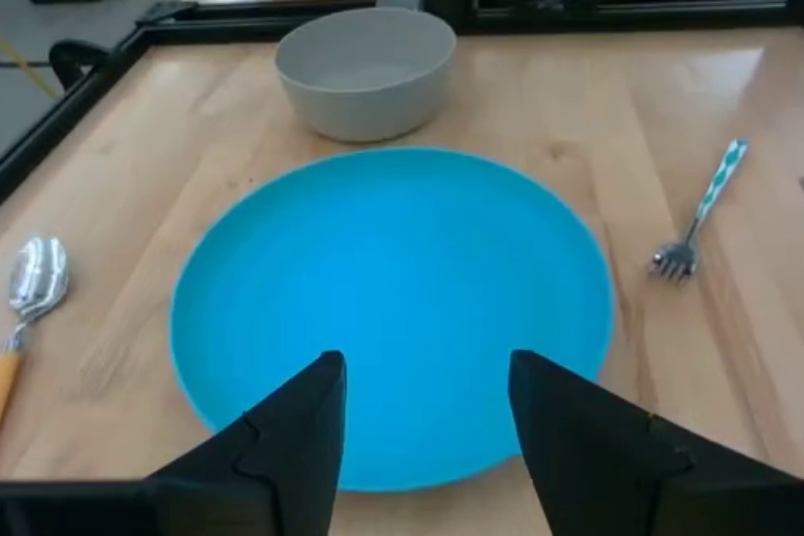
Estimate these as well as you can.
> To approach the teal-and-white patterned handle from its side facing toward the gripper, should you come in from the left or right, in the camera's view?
Left.
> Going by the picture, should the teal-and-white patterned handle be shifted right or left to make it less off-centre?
Left.
